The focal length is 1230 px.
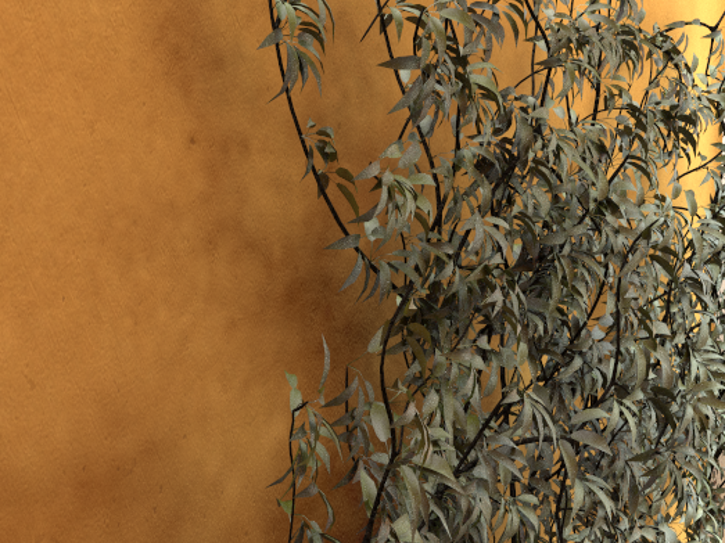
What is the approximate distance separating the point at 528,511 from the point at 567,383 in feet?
1.81

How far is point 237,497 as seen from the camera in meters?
2.10

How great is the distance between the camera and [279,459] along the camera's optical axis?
7.21 ft

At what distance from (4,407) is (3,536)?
18 cm

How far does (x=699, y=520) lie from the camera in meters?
3.20

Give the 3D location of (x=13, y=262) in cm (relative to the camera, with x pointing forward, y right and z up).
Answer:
(166, -48, 1)

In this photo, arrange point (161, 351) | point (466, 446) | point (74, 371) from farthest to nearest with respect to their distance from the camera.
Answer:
1. point (466, 446)
2. point (161, 351)
3. point (74, 371)

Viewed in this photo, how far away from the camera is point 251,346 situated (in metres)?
2.12

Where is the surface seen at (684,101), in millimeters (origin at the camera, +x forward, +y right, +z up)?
(2941, 750, 399)

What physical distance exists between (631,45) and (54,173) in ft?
4.63

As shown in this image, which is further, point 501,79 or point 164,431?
point 501,79

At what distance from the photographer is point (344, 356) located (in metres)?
2.36

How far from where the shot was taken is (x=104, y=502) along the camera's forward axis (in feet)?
6.02

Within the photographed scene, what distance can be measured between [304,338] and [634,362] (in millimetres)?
861

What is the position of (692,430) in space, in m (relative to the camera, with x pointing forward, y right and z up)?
(2.39, 0.62, -0.30)

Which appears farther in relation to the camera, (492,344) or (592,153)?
(492,344)

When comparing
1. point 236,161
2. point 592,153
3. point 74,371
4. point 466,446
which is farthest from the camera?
point 592,153

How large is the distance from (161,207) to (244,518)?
0.58 m

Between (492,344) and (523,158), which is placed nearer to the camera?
(523,158)

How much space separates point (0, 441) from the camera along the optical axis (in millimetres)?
1659

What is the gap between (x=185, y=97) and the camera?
1.94m

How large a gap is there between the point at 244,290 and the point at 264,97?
1.10 feet

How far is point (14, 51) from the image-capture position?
5.40 ft
